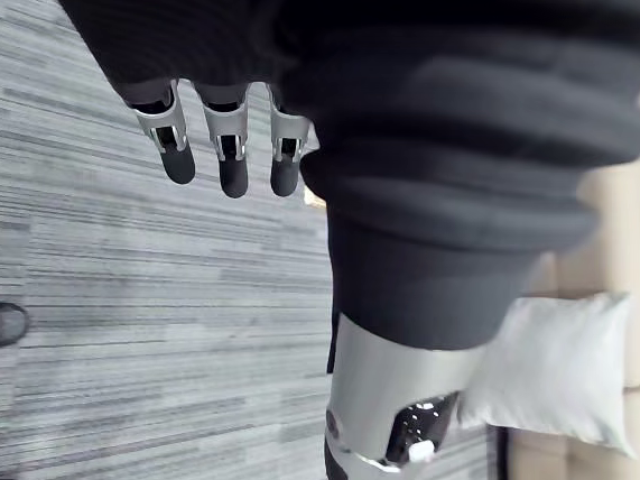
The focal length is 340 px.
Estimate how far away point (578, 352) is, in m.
0.906
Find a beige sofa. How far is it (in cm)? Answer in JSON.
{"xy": [617, 238], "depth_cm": 98.3}
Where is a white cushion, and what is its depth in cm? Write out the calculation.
Location: (553, 366)
Edge pixels: (547, 432), (570, 300)
Apparent size = √((570 − 547)² + (432 − 300)²) = 134 px
Real size ≈ 37.4 cm
Depth = focal length × real size / apparent size = 340 × 37.4 / 134 = 94.9 cm
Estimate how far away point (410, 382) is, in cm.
6.6
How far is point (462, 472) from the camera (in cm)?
105.4
